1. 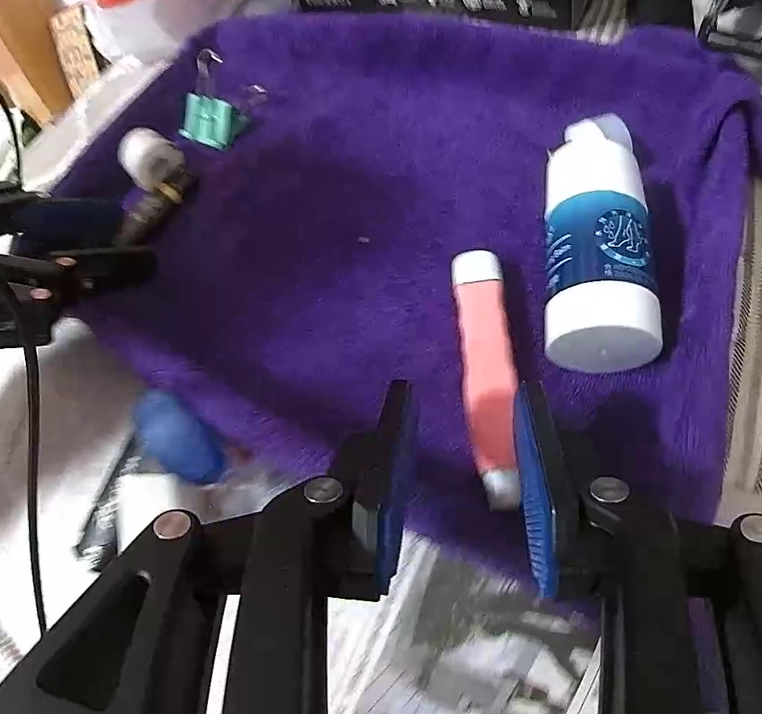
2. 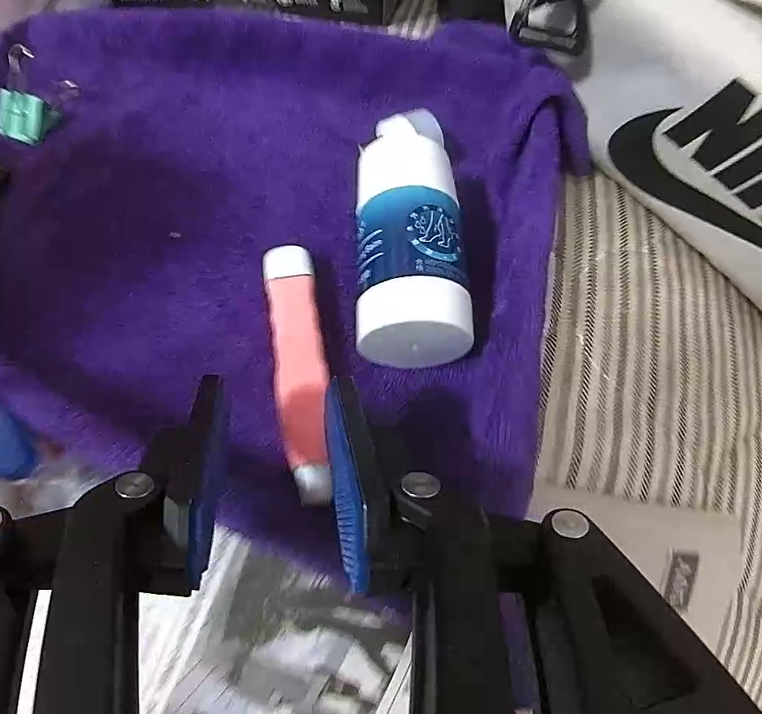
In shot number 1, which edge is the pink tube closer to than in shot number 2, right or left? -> Right
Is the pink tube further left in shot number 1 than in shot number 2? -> No
